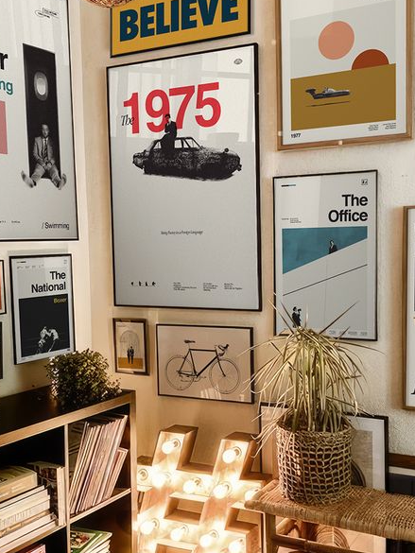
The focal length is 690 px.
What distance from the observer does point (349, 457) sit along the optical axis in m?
2.25

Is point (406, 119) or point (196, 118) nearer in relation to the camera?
point (406, 119)

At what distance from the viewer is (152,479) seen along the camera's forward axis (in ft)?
9.22

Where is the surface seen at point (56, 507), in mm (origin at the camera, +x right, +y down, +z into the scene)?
(-528, 809, 2422)

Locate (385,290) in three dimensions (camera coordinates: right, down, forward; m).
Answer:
(0.63, 0.05, 2.41)

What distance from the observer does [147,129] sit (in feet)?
9.47

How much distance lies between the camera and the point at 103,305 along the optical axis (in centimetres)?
308

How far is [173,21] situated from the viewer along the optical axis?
111 inches

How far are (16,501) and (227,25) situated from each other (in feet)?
6.22

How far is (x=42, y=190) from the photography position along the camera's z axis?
9.35 feet

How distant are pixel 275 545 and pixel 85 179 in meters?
1.74

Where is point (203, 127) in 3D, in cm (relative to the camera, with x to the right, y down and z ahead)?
(-1, -59, 275)

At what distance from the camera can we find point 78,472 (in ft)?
8.24

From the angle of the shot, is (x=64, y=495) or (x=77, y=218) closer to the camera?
(x=64, y=495)

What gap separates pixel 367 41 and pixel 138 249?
1.23 metres

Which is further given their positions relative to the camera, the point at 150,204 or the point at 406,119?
the point at 150,204

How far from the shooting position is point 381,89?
7.76ft

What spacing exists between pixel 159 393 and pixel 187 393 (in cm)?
15

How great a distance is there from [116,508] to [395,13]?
7.02 ft

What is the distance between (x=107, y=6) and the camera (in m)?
2.01

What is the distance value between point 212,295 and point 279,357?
0.38m
